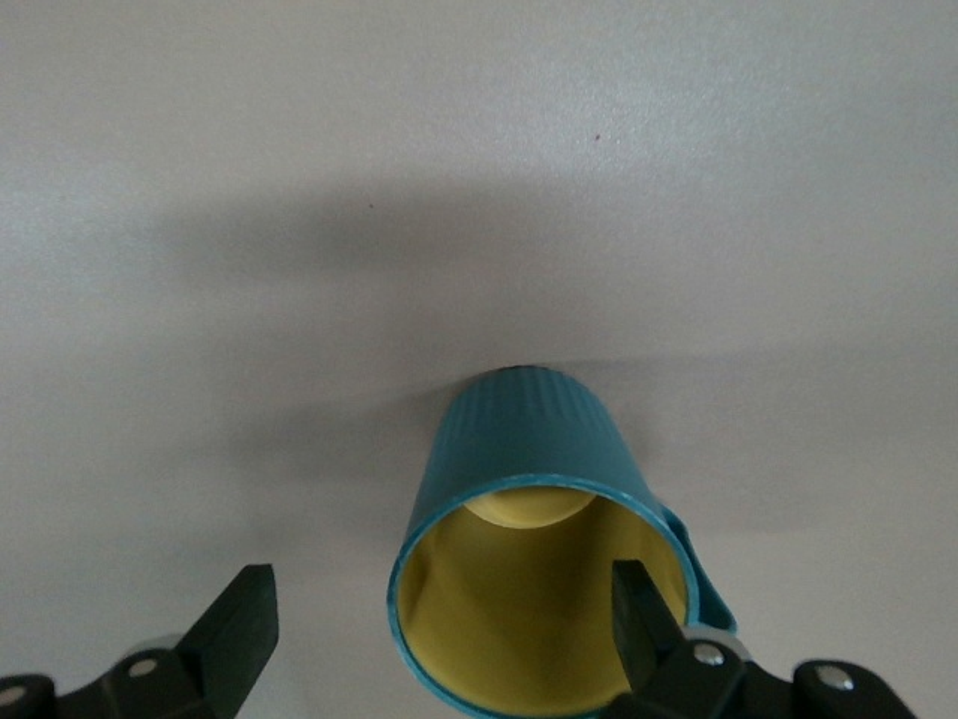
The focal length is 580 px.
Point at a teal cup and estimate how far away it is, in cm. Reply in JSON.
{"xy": [533, 498], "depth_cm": 24.6}
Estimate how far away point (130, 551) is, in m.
0.266
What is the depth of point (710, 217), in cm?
21.1
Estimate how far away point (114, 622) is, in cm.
27.9
